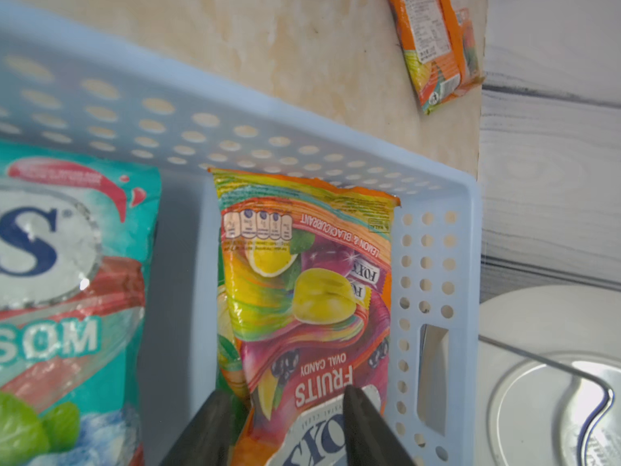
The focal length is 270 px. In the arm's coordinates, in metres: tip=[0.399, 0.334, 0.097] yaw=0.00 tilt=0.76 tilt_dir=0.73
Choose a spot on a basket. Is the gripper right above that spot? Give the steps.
Basket: at (12, 73)
Spot straight below the gripper: (248, 362)
Gap right in the image: about -0.073 m
Gap up in the image: about 0.087 m
Image right, in the arm's axes = (cos(yaw), sin(yaw)) = (cos(0.00), sin(0.00)) = (1.000, 0.000)
Image up, in the arm's axes = (-sin(yaw), cos(yaw)) = (0.000, 1.000)
Move = gap right * image right + gap up * image up = -0.073 * (1.000, 0.000) + 0.087 * (0.000, 1.000) = (-0.073, 0.087) m
Goal = tip + move = (0.399, 0.334) + (-0.073, 0.087) = (0.326, 0.421) m
Length of the move = sqrt((-0.073)^2 + 0.087^2) = 0.114 m
Lined up (within 0.02 m)? 0.114 >= 0.02, so no
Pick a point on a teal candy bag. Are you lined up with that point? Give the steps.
Teal candy bag: at (31, 226)
Spot straight below the gripper: (248, 362)
Gap right in the image: about -0.070 m
Gap up in the image: about 0.054 m
Image right, in the arm's axes = (cos(yaw), sin(yaw)) = (cos(0.00), sin(0.00)) = (1.000, 0.000)
Image up, in the arm's axes = (-sin(yaw), cos(yaw)) = (0.000, 1.000)
Move = gap right * image right + gap up * image up = -0.070 * (1.000, 0.000) + 0.054 * (0.000, 1.000) = (-0.070, 0.054) m
Goal = tip + move = (0.399, 0.334) + (-0.070, 0.054) = (0.329, 0.388) m
Length of the move = sqrt((-0.070)^2 + 0.054^2) = 0.088 m
Lined up (within 0.02 m)? 0.088 >= 0.02, so no
